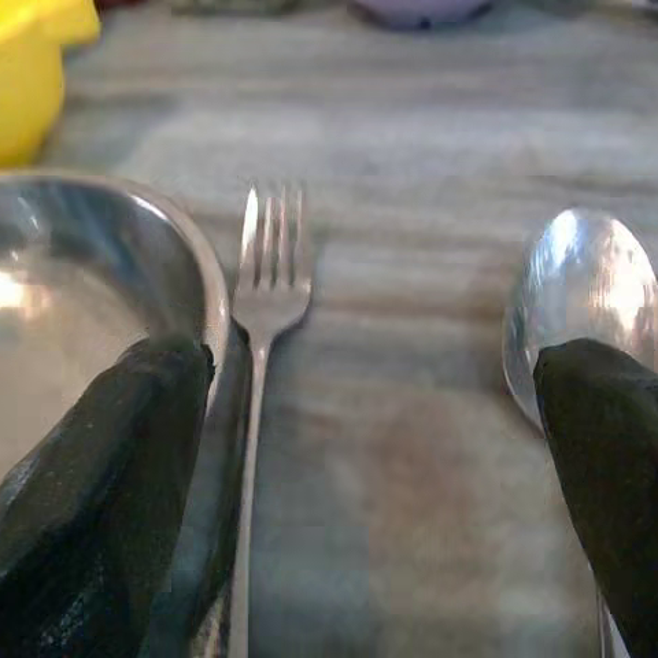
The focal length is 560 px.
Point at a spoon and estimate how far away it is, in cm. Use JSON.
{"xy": [586, 309], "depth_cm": 13.3}
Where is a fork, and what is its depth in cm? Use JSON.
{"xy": [261, 358], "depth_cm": 14.8}
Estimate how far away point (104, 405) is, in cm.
7.1
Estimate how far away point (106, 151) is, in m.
0.238
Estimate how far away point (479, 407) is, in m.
0.135
